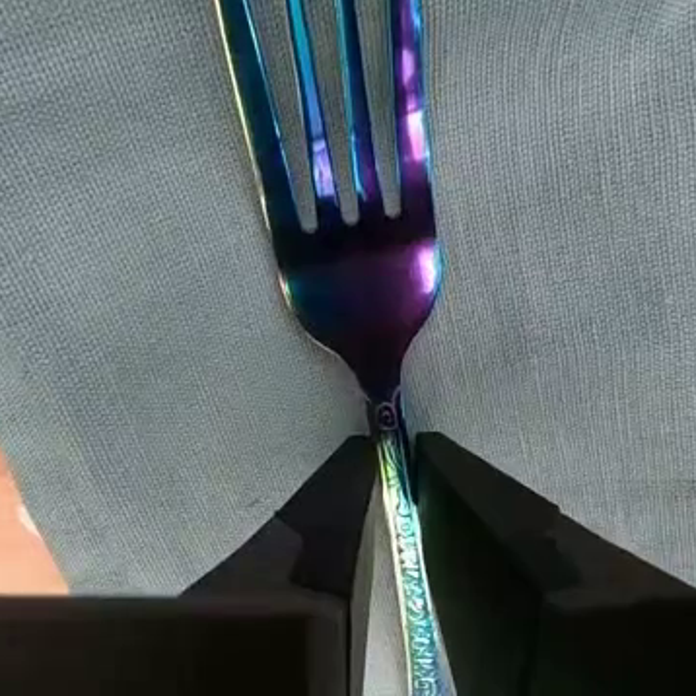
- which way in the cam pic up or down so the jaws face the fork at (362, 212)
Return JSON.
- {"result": "up"}
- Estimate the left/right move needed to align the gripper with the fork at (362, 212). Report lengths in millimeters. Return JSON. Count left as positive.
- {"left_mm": 6}
